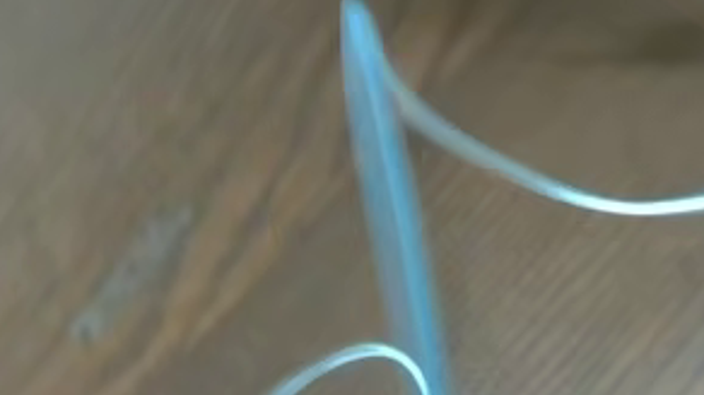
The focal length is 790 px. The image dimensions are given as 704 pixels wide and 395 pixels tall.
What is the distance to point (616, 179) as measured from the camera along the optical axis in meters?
0.273

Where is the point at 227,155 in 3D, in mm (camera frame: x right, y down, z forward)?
(-52, -18, 339)

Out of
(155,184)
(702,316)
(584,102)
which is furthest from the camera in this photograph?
(155,184)

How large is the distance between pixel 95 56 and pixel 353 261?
162mm

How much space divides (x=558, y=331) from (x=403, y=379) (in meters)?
0.062

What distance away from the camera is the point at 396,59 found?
31.1cm

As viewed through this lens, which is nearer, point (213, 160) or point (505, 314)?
point (505, 314)

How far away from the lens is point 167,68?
0.356 meters

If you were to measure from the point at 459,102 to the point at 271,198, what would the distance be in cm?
8.8

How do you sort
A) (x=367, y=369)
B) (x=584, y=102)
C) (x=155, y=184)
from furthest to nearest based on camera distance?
(x=155, y=184)
(x=367, y=369)
(x=584, y=102)

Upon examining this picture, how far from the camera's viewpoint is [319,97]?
0.323 meters

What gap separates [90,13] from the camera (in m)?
0.377

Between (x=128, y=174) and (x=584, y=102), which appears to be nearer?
(x=584, y=102)

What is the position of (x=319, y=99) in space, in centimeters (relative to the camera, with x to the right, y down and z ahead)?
(-1.2, -4.0, 32.3)

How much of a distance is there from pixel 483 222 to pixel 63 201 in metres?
0.199

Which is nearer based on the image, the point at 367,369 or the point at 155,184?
the point at 367,369

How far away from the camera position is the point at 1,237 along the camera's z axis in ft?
1.264

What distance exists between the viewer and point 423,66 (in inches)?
12.07

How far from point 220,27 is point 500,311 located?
17.2 cm

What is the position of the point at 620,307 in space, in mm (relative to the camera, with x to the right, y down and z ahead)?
(95, 39, 268)

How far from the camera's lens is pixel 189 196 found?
13.57 inches

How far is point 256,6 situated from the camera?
0.340 metres

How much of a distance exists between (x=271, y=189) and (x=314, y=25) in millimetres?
70
